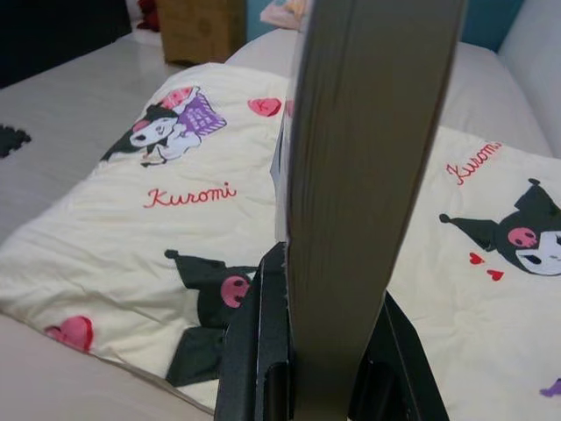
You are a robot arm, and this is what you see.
**Distance between the point at x=60, y=345 and the point at x=429, y=399 please
[centimetres]**
50.9 centimeters.

**What's the range from the camera to the point at x=197, y=351? [centimetres]**
43.6 centimeters.

**What's the distance to the point at x=429, y=399 from the camera position? [centimetres]**
6.1 centimeters.

